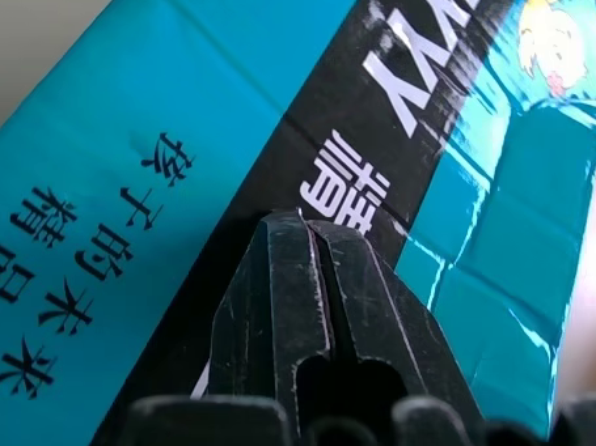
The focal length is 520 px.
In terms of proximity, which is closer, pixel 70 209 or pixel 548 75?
pixel 70 209

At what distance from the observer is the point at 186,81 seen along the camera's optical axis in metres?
0.103

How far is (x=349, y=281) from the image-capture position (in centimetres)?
7.4

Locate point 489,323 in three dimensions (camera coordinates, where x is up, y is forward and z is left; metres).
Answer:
(-0.026, 0.140, -0.050)

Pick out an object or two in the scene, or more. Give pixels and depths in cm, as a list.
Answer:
- dark label strip (379, 81): 13.1 cm

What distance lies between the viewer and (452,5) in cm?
15.2

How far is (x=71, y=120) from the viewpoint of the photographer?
0.089 m

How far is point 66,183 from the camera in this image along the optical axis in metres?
0.087

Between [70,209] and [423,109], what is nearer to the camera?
[70,209]

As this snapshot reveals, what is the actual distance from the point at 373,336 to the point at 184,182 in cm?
5.2

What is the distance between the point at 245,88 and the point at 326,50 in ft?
0.083

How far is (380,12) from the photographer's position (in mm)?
134

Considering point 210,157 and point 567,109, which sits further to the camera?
point 567,109

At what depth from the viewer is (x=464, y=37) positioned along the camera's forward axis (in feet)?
0.505

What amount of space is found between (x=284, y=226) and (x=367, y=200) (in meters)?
0.043

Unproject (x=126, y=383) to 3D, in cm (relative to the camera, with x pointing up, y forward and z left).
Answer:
(-2.9, 9.1, 3.1)

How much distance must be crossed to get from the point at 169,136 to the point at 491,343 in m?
0.098

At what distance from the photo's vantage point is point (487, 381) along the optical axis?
0.135 metres
